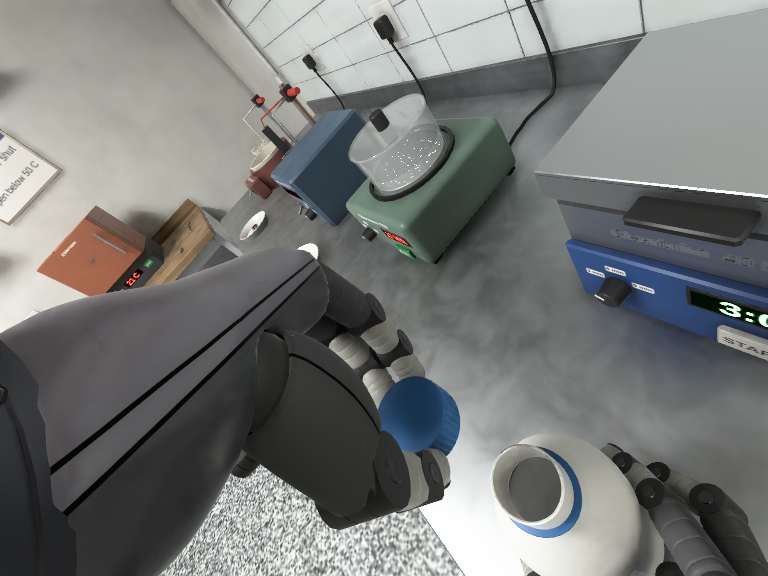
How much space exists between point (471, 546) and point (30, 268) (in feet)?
7.96

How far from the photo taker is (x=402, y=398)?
0.550ft

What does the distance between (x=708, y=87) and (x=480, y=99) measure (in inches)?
23.35

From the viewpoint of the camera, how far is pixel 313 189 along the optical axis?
767 millimetres

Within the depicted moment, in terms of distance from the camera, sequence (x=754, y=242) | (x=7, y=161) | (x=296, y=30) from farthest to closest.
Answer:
(x=7, y=161) → (x=296, y=30) → (x=754, y=242)

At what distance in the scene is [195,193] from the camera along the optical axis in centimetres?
205.0

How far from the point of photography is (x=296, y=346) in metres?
0.08

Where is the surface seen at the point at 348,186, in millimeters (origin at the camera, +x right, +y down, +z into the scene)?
(-82, -234, 806)

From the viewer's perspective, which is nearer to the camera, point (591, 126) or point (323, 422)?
point (323, 422)

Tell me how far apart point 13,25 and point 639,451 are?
249.3cm

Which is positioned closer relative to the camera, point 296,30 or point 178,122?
point 296,30

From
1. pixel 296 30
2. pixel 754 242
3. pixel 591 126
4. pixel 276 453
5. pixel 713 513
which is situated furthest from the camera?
pixel 296 30

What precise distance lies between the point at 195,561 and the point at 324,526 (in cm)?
86.4

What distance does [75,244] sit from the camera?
1502 millimetres

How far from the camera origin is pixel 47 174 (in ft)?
5.56

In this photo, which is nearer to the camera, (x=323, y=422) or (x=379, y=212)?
(x=323, y=422)

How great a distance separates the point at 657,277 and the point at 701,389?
10.1cm

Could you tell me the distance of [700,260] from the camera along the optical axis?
24.2 cm

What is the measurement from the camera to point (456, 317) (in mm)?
470

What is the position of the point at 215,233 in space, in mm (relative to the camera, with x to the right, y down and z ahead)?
(-763, -247, 1584)

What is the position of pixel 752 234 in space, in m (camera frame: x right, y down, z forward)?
(0.214, -0.031, 0.203)

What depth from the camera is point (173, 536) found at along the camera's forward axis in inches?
1.99

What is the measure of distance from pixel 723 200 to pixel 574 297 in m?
0.20
